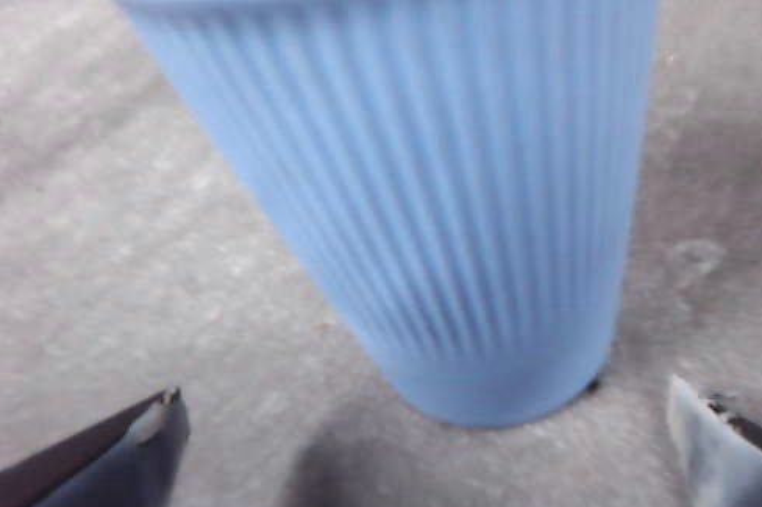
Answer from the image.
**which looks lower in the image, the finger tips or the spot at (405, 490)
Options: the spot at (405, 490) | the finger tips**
the spot at (405, 490)

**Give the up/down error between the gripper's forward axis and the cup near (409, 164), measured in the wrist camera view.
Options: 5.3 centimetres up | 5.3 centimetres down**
5.3 centimetres up

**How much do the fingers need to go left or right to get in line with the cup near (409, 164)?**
0.3 centimetres to the left

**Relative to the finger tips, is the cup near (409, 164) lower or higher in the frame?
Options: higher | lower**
higher

